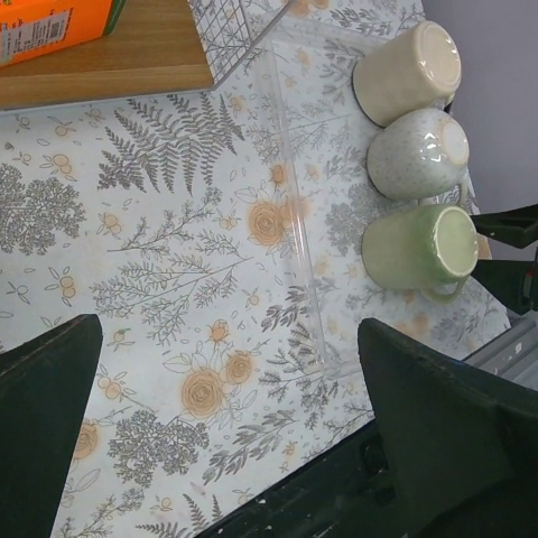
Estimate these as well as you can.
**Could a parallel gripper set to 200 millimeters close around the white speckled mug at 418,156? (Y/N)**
Y.

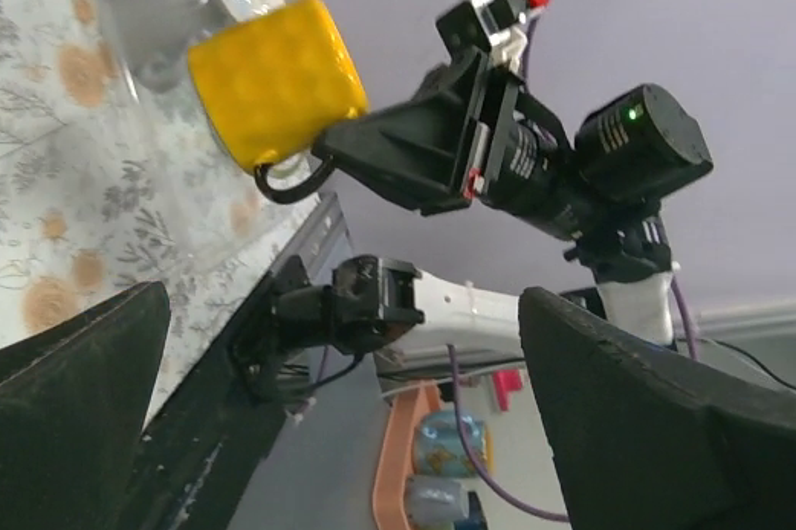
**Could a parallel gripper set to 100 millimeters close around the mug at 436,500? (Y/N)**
Y.

